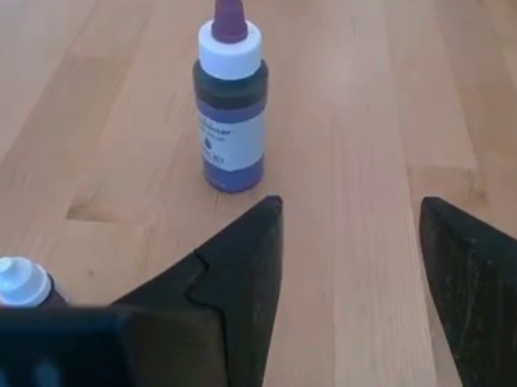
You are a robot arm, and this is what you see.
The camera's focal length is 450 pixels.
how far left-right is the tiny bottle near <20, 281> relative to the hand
120 mm left
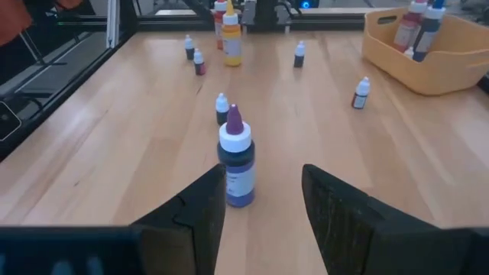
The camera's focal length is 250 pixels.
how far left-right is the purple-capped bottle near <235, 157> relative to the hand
18 mm left
